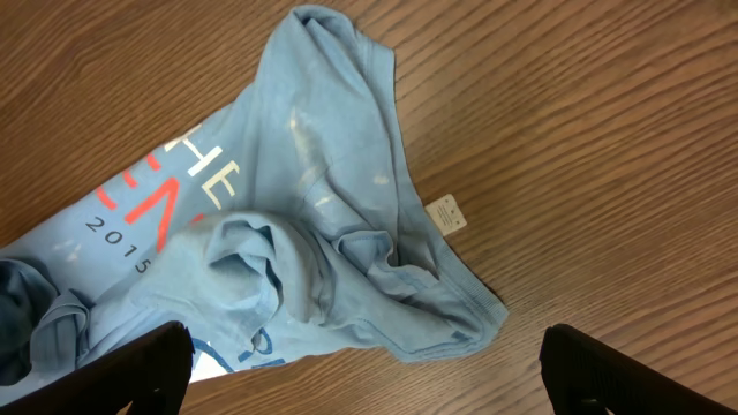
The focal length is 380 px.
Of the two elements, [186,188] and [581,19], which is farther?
[186,188]

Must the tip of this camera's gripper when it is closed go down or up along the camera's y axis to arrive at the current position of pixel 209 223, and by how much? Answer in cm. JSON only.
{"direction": "up", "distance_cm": 2.4}

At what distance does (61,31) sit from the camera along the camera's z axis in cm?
27.7

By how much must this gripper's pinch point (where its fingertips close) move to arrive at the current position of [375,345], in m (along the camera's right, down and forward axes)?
(0.007, 0.069, 0.183)

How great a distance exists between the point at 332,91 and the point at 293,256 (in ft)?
0.369

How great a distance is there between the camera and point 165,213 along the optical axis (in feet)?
0.928

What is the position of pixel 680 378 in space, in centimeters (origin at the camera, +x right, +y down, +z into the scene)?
(22.9, 12.6, 27.0)

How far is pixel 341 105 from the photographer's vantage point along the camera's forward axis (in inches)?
9.85

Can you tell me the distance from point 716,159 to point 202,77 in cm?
35.6

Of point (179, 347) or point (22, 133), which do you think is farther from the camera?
point (22, 133)

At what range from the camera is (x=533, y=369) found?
0.281 meters

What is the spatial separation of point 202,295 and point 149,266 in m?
0.045

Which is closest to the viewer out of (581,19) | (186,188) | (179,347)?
(179,347)

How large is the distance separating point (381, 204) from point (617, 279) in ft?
0.577

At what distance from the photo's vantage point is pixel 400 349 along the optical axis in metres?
0.256

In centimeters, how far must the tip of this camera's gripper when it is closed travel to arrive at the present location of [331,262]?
16.3

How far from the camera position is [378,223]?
262mm

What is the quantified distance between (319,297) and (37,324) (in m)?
0.237

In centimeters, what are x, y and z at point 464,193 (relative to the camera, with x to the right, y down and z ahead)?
(7.0, -0.9, 26.5)

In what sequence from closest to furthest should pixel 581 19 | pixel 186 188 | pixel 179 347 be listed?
pixel 179 347 → pixel 581 19 → pixel 186 188

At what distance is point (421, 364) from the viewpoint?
0.290 m

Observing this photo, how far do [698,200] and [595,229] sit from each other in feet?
0.220

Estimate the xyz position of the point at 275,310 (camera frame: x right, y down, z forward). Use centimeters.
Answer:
(-6.4, 7.4, 26.3)

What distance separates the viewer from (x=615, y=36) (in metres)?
0.237

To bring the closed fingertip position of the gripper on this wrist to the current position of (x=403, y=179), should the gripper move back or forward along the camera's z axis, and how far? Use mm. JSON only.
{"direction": "forward", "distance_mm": 171}

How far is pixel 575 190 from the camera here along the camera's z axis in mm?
256

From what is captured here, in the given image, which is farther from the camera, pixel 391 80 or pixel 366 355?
pixel 366 355
